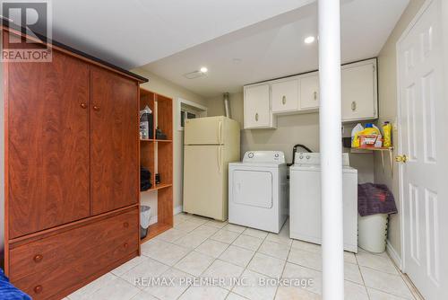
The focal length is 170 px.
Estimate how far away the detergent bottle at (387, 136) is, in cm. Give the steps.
Edges: (387, 121), (387, 147)
Physical size ≈ 27.9 cm
Size in the image = 147 - 121 = 26 px
Distance = focal length * physical size / size in the image = 170 * 27.9 / 26 = 182.4 cm
